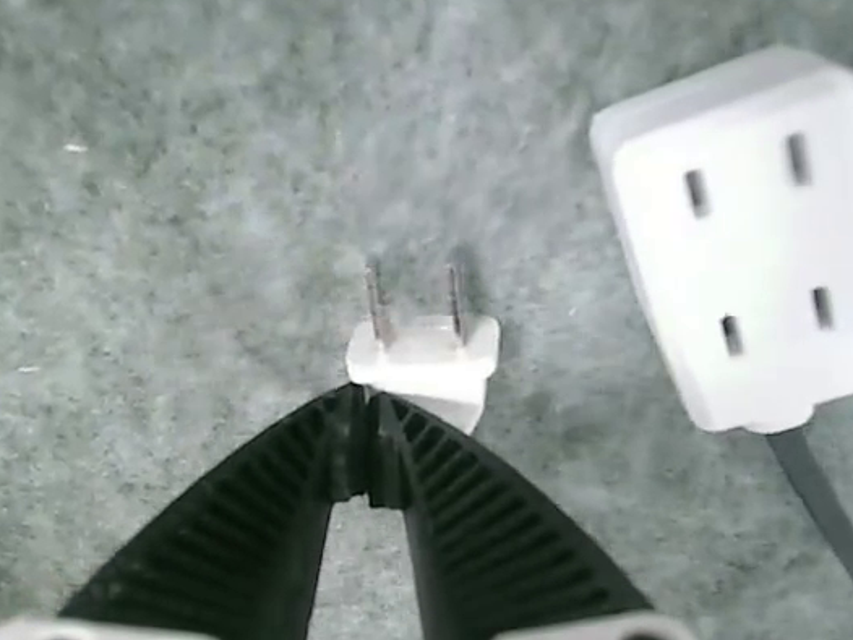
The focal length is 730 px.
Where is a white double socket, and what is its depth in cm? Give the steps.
Location: (746, 234)
Edges: (712, 67), (816, 406)
Apparent size = √((816 − 712)² + (406 − 67)²) = 355 px
Actual size ≈ 5.0 cm
Depth = focal length × actual size ÷ apparent size = 730 × 5.0 ÷ 355 = 10.3 cm
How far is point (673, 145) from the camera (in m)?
0.090
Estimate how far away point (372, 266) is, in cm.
11.7
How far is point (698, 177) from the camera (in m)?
0.092
